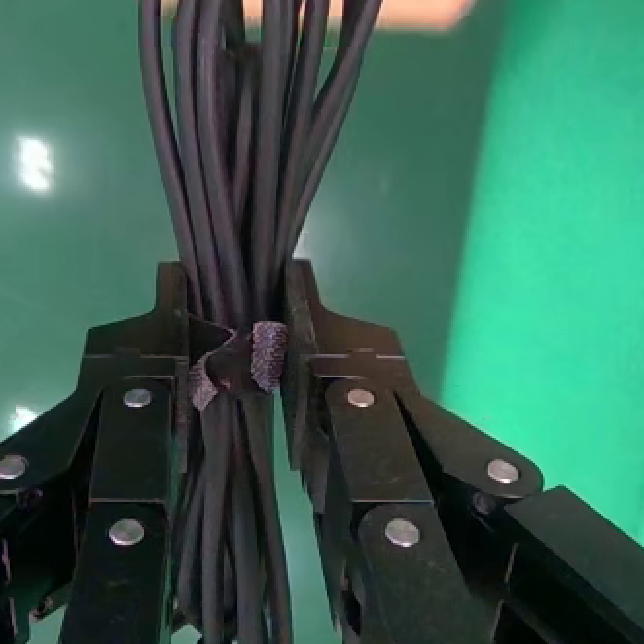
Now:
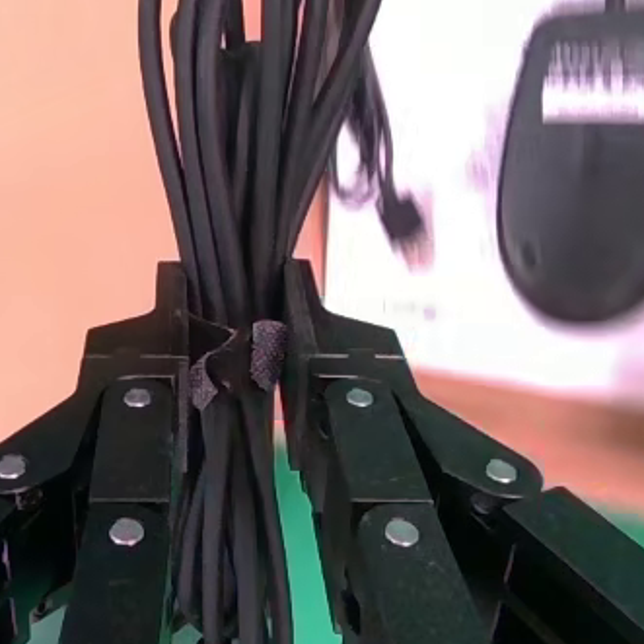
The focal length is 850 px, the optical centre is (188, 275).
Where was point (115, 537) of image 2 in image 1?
on the gripper
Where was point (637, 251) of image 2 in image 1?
out of view
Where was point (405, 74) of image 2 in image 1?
out of view
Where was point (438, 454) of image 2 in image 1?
on the gripper
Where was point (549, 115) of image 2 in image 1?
out of view
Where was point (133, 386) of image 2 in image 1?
on the gripper
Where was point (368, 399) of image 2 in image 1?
on the gripper
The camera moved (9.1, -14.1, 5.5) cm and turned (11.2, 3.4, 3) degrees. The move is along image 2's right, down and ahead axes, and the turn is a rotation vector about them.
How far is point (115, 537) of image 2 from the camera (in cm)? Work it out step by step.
Same point in image 1: it moves with the camera, so can't triangulate
Depth by eye ≈ 9.4 cm
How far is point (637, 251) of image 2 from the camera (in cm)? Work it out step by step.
Same point in image 1: out of view, so can't triangulate
Depth by eye ≈ 27.5 cm
